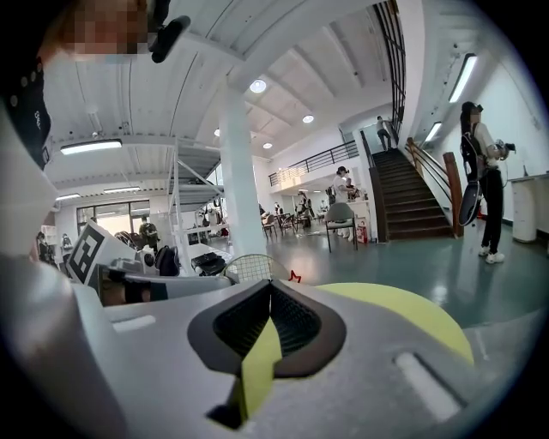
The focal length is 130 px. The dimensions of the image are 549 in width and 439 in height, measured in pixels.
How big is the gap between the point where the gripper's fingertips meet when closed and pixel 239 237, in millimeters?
1034

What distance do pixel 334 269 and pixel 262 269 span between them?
0.915 meters

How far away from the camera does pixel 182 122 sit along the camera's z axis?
163.4cm

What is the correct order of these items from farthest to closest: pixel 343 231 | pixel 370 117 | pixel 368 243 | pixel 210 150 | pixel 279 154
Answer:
pixel 279 154, pixel 370 117, pixel 343 231, pixel 368 243, pixel 210 150

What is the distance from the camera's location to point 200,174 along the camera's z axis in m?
1.792

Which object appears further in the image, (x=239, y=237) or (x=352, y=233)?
(x=352, y=233)

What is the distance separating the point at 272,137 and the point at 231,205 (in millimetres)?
8109

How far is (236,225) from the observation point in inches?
43.82

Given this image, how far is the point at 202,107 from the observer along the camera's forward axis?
1.487m

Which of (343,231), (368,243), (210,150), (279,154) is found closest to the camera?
(210,150)

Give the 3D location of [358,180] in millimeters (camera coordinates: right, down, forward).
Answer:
(3698, -1564, 4950)

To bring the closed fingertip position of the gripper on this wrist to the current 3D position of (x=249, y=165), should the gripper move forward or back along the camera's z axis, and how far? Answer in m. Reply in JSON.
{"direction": "forward", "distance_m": 1.088}

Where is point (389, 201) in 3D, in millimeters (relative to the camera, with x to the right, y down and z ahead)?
(2537, -315, 2250)

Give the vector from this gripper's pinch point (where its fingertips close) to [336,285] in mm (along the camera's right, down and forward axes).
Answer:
(269, 231, 361)

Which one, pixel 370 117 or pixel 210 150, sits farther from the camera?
pixel 370 117

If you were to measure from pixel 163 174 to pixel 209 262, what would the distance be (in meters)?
3.783

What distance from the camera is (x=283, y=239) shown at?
3.523m

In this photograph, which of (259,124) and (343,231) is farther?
(259,124)

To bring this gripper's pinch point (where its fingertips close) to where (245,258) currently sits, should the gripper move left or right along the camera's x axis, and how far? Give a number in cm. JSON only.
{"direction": "left", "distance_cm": 23.5}

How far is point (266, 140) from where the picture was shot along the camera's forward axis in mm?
7446

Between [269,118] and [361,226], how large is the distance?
21.372 ft

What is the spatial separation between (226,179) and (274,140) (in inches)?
315.19

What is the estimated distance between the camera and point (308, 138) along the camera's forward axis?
6.450m

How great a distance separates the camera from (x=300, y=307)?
8.0cm

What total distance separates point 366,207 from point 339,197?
2.359ft

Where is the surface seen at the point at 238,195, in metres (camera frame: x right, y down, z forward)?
(-0.297, -0.186, 1.100)

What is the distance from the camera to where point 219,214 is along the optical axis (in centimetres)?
601.6
